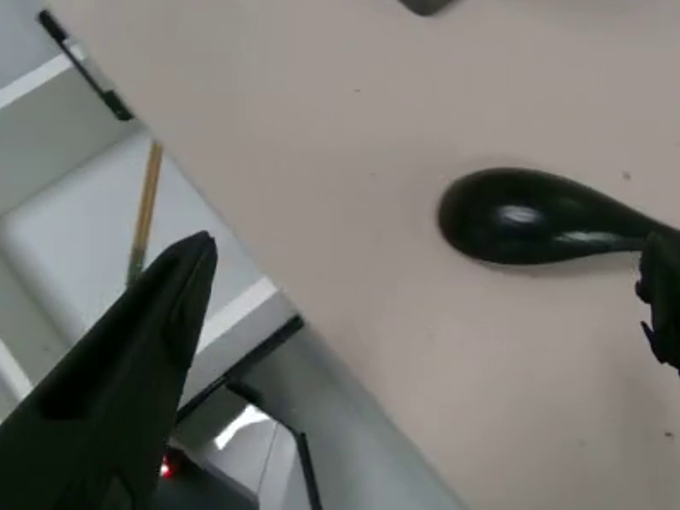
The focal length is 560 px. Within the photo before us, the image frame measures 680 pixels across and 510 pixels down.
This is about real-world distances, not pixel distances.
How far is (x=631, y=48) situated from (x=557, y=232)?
0.347ft

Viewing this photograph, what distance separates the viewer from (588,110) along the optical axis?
0.759 ft

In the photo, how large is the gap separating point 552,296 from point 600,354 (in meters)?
0.028

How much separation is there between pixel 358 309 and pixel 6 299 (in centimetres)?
48.3

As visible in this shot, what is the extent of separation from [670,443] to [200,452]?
61.6cm

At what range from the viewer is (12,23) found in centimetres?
114.6

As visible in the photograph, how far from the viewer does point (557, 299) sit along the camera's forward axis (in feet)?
0.686

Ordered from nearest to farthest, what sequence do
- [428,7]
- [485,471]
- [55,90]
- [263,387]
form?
1. [485,471]
2. [428,7]
3. [55,90]
4. [263,387]

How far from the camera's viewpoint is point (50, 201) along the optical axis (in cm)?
67.1

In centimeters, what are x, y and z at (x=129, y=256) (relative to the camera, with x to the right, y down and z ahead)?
(-23.4, 0.2, 64.9)

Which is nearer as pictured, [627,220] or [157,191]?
[627,220]

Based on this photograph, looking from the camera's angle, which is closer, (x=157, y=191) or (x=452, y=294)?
(x=452, y=294)

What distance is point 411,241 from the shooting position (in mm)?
217

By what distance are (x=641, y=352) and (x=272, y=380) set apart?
657 mm

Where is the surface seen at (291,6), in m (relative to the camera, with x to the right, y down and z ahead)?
(-0.020, -0.105, 0.240)

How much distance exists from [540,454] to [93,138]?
2.031 ft

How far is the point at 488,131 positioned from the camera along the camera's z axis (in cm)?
22.9

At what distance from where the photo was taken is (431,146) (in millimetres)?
228

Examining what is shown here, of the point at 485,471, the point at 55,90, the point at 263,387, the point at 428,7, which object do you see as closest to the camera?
the point at 485,471

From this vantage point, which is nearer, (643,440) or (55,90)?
(643,440)

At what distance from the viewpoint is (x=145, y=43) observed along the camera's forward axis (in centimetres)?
23.6

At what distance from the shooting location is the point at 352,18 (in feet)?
0.787

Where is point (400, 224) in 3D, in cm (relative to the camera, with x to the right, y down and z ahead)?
(2.4, -1.2, 21.9)
